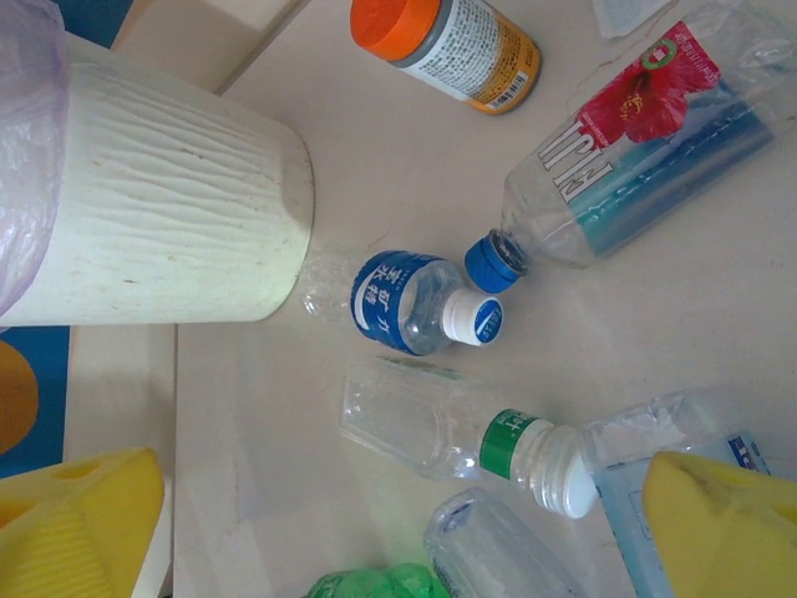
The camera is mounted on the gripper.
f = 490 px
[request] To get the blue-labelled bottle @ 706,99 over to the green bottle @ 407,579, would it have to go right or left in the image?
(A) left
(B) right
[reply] A
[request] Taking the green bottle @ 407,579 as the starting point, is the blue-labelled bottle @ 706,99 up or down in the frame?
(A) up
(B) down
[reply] A
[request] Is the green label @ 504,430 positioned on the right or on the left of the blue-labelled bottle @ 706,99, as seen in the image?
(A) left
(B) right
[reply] A
